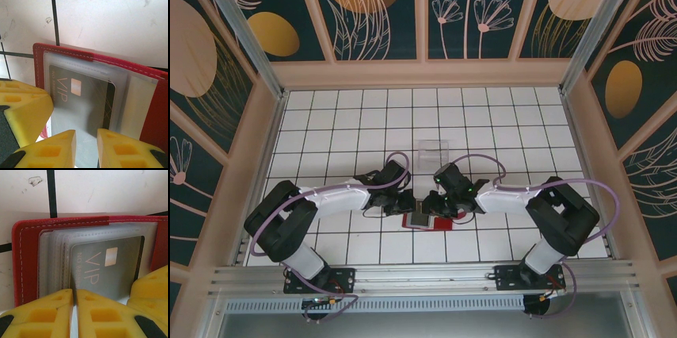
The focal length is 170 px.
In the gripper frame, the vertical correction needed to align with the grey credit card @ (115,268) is 0.3 inches up.
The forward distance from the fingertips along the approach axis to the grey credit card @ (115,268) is 0.6 inches.
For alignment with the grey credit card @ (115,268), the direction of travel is right.
